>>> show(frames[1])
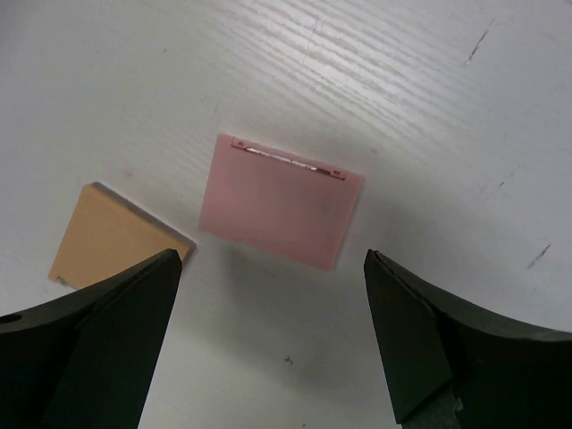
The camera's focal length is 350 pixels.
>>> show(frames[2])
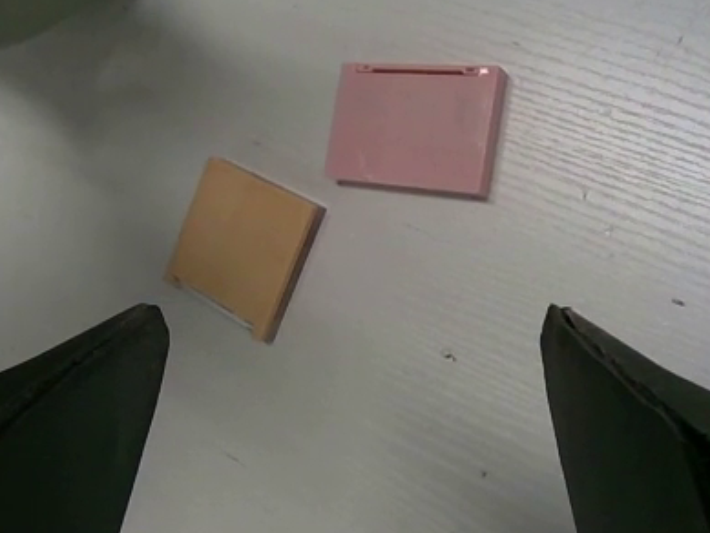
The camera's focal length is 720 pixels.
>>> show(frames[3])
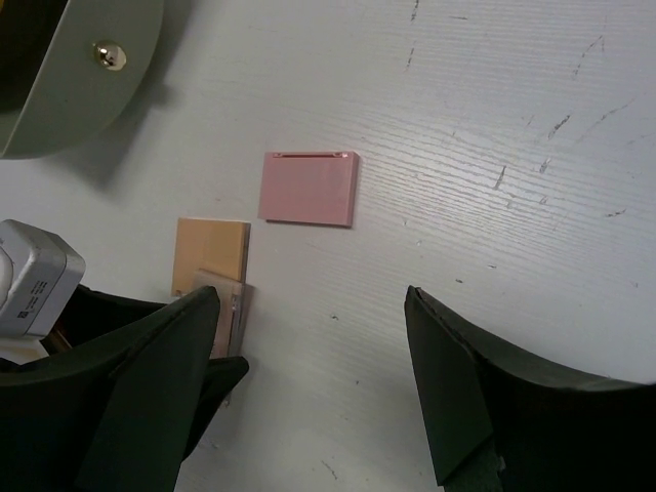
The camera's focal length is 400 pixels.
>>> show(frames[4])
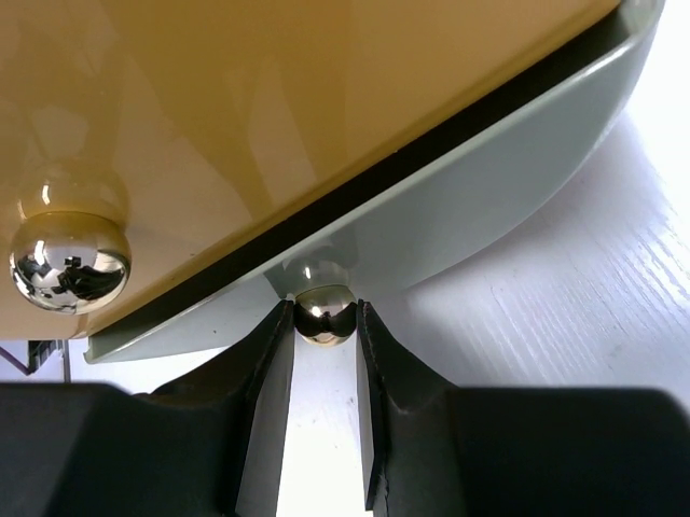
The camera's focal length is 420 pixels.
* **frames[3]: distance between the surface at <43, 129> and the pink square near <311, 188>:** 21.8 centimetres
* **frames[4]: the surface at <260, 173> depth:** 8.4 centimetres
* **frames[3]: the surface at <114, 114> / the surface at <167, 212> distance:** 9.7 centimetres
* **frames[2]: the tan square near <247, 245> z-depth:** 33.1 centimetres
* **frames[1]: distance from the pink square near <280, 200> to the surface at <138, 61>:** 10.1 centimetres
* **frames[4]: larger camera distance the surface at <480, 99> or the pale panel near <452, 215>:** The pale panel near <452, 215>
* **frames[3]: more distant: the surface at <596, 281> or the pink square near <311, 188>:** The pink square near <311, 188>
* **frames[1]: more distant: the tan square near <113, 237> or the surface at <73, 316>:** The tan square near <113, 237>
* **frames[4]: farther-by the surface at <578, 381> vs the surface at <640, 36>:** 7.0 centimetres
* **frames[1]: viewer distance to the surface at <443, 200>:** 17.0 centimetres
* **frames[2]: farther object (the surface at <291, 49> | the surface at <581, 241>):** The surface at <291, 49>
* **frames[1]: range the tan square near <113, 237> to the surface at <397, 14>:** 18.1 centimetres
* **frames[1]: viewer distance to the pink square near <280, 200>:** 17.6 centimetres
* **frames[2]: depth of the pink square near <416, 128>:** 29.4 centimetres
